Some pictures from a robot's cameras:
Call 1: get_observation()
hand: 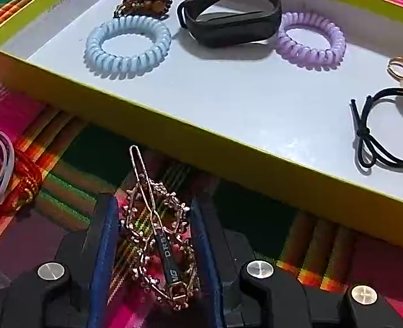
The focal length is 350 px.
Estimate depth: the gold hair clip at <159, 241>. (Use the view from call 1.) I'd say 12.3 centimetres.
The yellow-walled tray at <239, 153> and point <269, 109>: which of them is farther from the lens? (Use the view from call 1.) Point <269, 109> is more distant.
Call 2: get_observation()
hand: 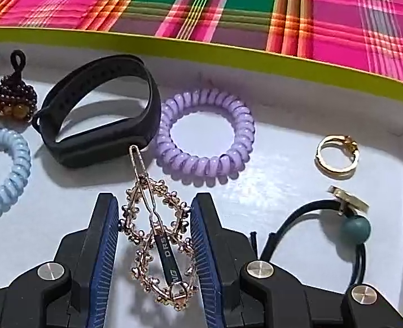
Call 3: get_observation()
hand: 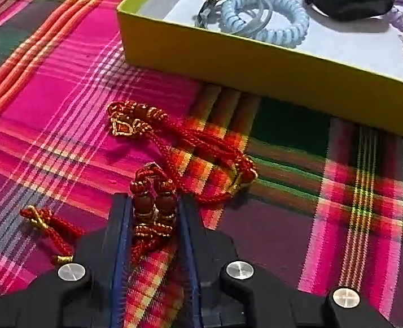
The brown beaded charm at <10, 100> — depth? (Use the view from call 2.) It's 17.3 centimetres away.
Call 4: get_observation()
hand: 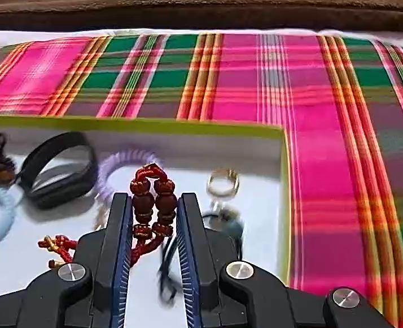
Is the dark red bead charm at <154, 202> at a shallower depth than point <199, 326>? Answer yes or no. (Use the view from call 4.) No
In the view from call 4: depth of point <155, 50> Approximately 38.0 centimetres.
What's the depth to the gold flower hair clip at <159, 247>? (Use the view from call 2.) I'd estimate 12.8 centimetres.
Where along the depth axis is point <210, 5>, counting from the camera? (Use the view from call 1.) Around 21.8 centimetres.
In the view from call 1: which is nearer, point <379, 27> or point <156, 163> It looks like point <156, 163> is nearer.
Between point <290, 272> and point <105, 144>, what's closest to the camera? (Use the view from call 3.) Point <290, 272> is in front.
